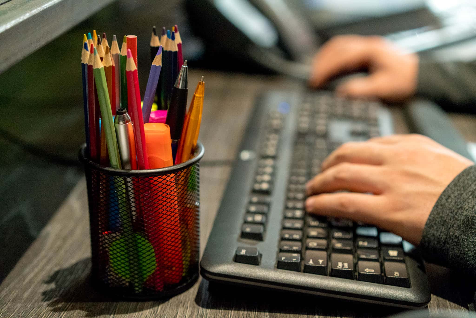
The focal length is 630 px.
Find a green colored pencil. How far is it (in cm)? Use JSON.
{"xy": [105, 111], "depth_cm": 48.1}
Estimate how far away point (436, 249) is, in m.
0.563
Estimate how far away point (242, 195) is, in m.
0.662
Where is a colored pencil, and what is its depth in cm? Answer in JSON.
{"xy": [136, 112], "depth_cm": 48.8}
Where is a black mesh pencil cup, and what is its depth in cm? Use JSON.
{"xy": [143, 228], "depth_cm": 51.9}
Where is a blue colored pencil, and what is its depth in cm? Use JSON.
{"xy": [84, 91], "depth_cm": 49.7}
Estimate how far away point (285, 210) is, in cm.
63.7
